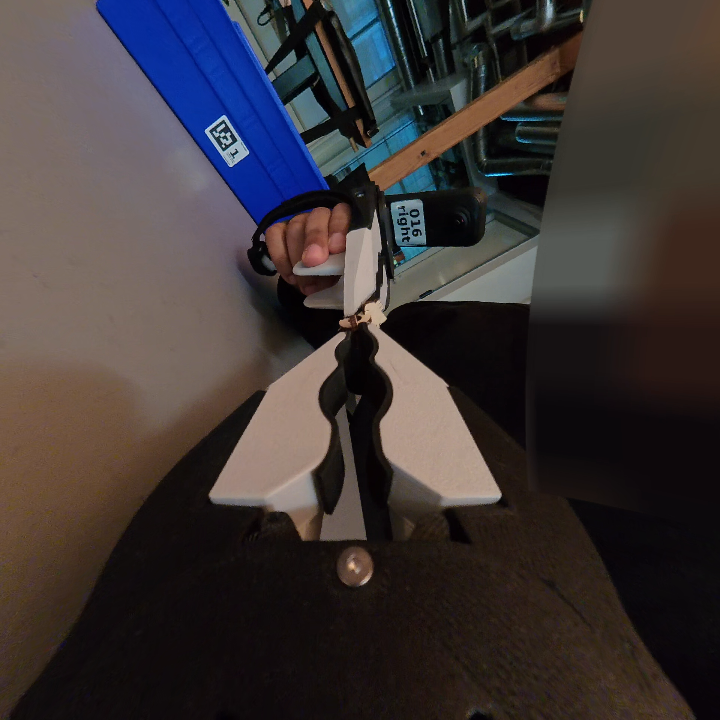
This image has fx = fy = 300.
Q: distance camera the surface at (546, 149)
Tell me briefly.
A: It's about 275.9 centimeters away.
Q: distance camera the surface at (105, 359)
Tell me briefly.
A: It's about 12.6 centimeters away.
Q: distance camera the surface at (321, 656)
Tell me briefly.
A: It's about 4.1 centimeters away.
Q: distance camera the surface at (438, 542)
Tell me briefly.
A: It's about 5.6 centimeters away.
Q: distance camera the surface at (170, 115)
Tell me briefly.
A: It's about 31.7 centimeters away.
